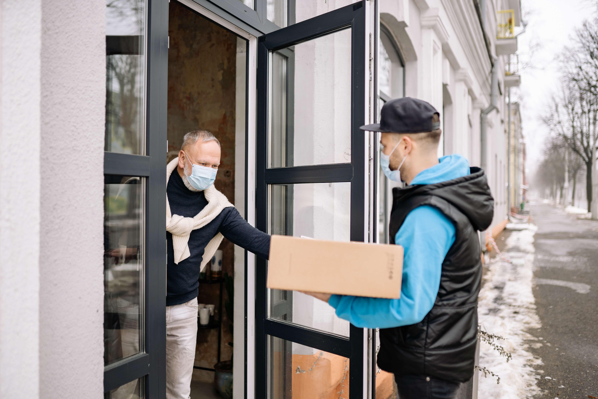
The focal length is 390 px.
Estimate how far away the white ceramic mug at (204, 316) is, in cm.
385.0
